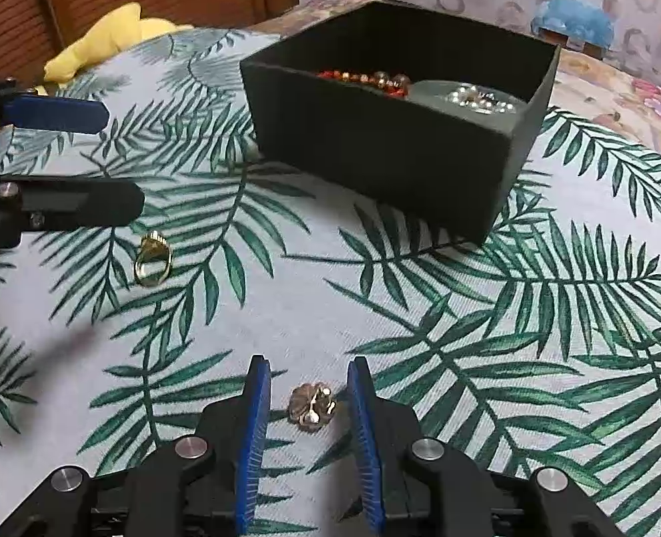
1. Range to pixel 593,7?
about 127.6 cm
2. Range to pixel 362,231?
about 17.6 cm
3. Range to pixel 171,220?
about 19.0 cm
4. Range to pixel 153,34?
about 61.0 cm
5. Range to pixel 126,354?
about 14.4 cm
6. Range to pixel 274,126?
about 19.2 cm
